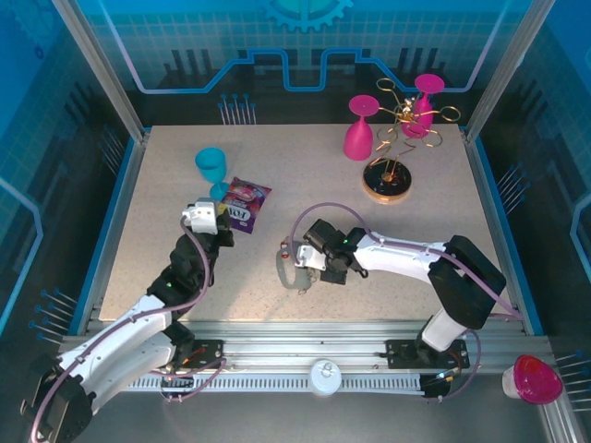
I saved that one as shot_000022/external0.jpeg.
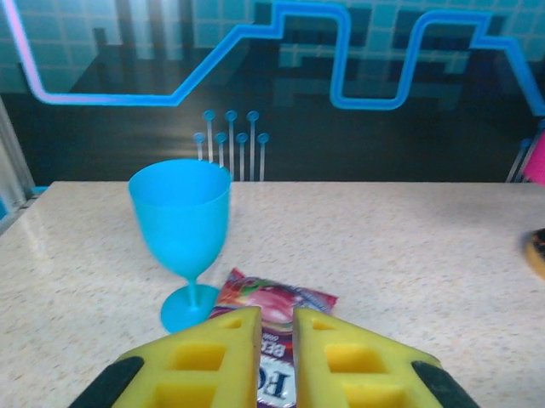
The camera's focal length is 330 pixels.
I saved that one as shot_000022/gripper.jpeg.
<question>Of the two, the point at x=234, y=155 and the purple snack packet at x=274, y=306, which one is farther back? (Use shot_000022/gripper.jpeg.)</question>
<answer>point at x=234, y=155</answer>
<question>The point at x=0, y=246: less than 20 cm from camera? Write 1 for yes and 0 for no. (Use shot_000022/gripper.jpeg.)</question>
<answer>0</answer>
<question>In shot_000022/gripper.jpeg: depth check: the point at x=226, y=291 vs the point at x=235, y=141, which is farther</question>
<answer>point at x=235, y=141</answer>
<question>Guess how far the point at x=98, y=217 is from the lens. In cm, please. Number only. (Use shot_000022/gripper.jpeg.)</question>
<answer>51.1</answer>
